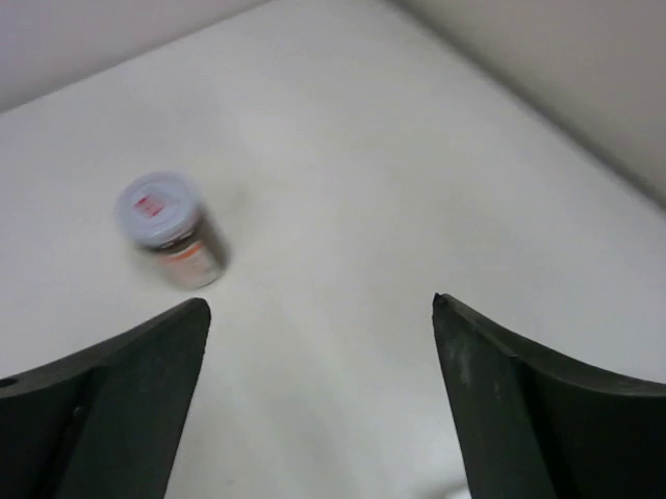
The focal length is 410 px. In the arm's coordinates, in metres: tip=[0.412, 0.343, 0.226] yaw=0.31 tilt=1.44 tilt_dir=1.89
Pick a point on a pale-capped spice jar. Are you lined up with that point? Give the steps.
Pale-capped spice jar: at (160, 212)
Where the gripper would land if lowered vertically: (336, 414)
Offset right in the picture ≈ -0.125 m
Offset up in the picture ≈ 0.122 m
Picture right, in the arm's axes = (cos(yaw), sin(yaw)) = (cos(0.31), sin(0.31)) = (0.952, 0.305)
Picture up, in the arm's axes = (-sin(yaw), cos(yaw)) = (-0.305, 0.952)
Move = offset right · picture right + offset up · picture up = -0.125 · (0.952, 0.305) + 0.122 · (-0.305, 0.952) = (-0.156, 0.078) m
New position = tip + move = (0.412, 0.343) + (-0.156, 0.078) = (0.256, 0.421) m
Length of the move = √((-0.156)² + 0.078²) = 0.174 m
Lined up (within 0.02 m)? 0.174 ≥ 0.02, so no
